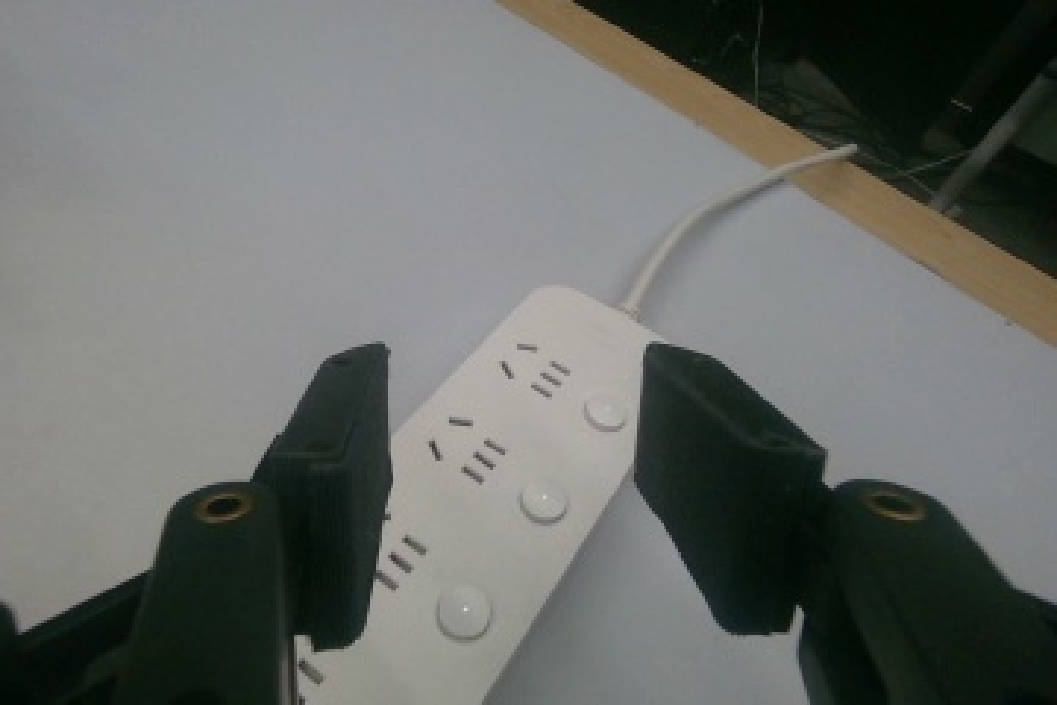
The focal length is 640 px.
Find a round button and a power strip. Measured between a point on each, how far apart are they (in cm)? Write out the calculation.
Round button: pixel (465, 612), depth ≈ 17.1 cm
Power strip: pixel (512, 450), depth ≈ 20.6 cm
Gap in the image plane ≈ 4.1 cm
Depth gap = 20.6 - 17.1 = 3.5 cm
Straight-line distance = √(gap in the image plane² + depth gap²) = √(4.1² + 3.5²) = 5.4 cm
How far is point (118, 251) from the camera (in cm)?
28.3
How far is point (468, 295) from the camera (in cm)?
29.1
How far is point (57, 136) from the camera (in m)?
0.328
